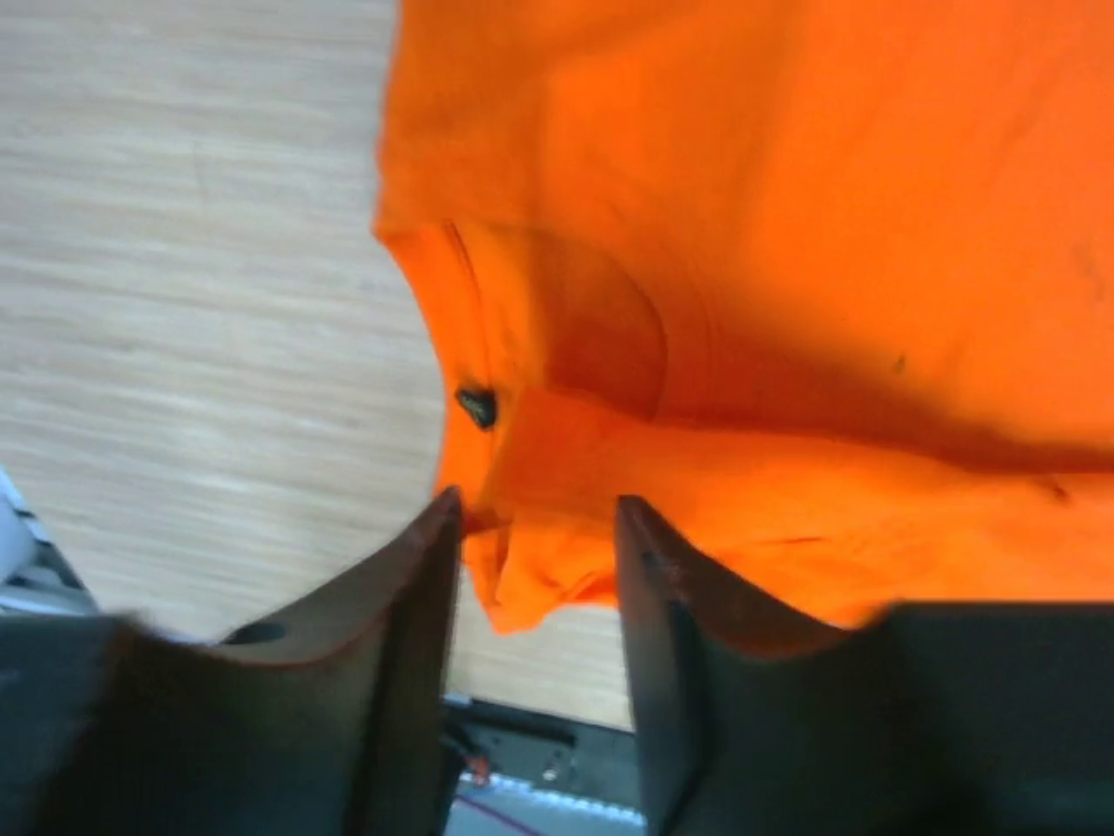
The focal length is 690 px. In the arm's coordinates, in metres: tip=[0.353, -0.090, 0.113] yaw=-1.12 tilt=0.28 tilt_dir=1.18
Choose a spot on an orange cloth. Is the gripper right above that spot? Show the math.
Orange cloth: at (768, 260)
Going straight down, the gripper lands at: (601, 296)
Error right in the picture ≈ 0.049 m
Error up in the picture ≈ 0.019 m
Picture right, in the arm's axes = (cos(yaw), sin(yaw)) = (cos(-1.12), sin(-1.12)) = (0.436, -0.900)
Picture up, in the arm's axes = (-sin(yaw), cos(yaw)) = (0.900, 0.436)
Move = error right · picture right + error up · picture up = 0.049 · (0.436, -0.900) + 0.019 · (0.900, 0.436) = (0.038, -0.036) m
Target = tip + move = (0.353, -0.090) + (0.038, -0.036) = (0.391, -0.126) m
Distance to move = √(0.038² + (-0.036)²) = 0.052 m
Lined up (within 0.02 m)? 0.052 ≥ 0.02, so no
